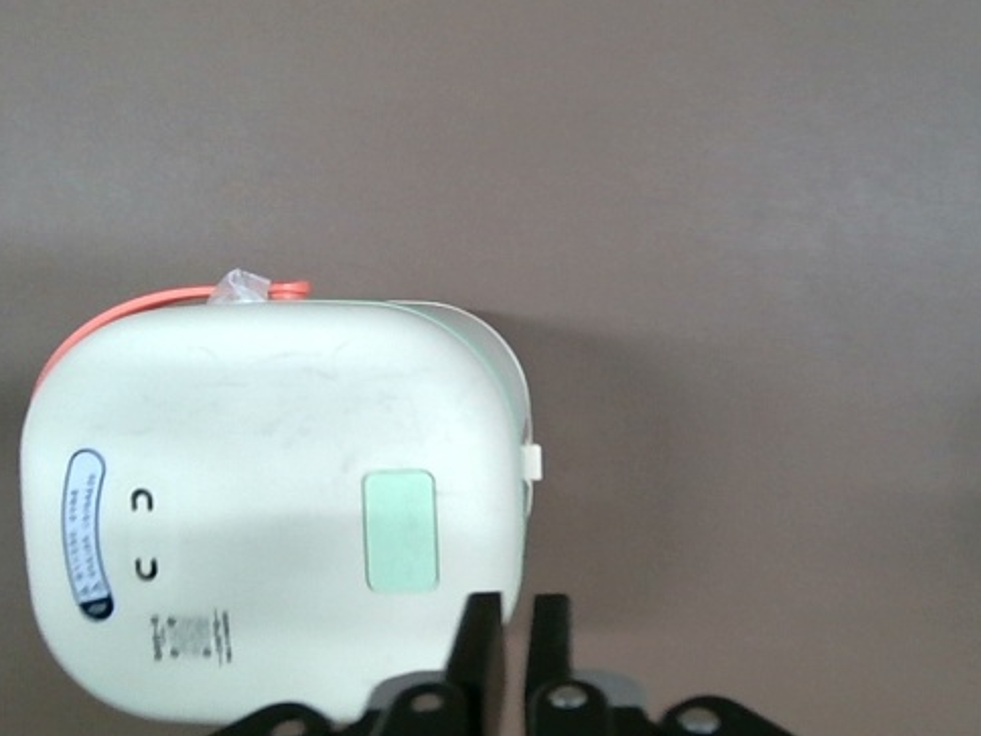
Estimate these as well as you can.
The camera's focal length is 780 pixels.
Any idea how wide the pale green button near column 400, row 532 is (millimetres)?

~26 mm

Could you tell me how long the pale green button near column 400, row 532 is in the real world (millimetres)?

~46 mm

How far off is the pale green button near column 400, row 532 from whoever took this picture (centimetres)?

~28.0 cm

